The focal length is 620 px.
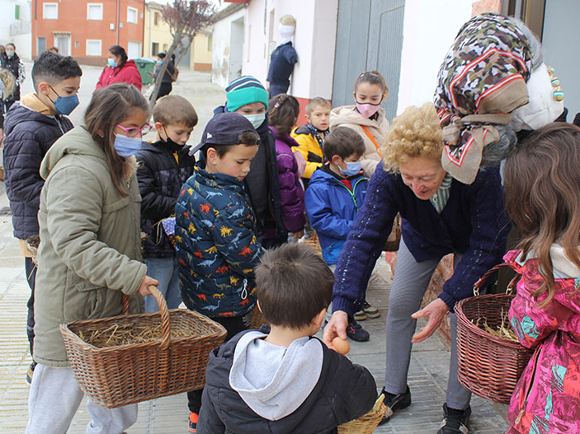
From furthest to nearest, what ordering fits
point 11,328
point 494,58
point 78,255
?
1. point 11,328
2. point 78,255
3. point 494,58

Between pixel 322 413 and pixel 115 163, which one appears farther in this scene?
pixel 115 163

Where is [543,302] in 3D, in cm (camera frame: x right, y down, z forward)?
(73, 25, 176)

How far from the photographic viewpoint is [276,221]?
4113 millimetres

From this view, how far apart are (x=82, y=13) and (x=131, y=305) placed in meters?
58.2

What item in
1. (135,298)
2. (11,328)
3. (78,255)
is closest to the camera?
(78,255)

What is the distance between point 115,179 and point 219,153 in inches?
21.5

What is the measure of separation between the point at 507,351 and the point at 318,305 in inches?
26.7

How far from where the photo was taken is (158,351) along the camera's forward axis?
96.4 inches

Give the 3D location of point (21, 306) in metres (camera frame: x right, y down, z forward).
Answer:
(-2.13, 0.72, 4.97)

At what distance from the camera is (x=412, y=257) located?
3.25 m

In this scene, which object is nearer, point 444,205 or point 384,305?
point 444,205

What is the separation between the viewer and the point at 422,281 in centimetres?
325

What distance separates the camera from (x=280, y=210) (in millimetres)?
4182

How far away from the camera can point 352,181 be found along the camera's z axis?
4.55 m

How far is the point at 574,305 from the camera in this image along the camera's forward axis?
1.74 m

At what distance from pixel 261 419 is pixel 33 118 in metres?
2.41

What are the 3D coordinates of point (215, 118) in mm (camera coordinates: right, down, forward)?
(-376, -502, 3144)

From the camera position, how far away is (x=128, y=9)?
55825 mm

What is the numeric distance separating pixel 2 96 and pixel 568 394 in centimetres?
908

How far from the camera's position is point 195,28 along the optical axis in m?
22.9

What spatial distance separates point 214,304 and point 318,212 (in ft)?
4.91
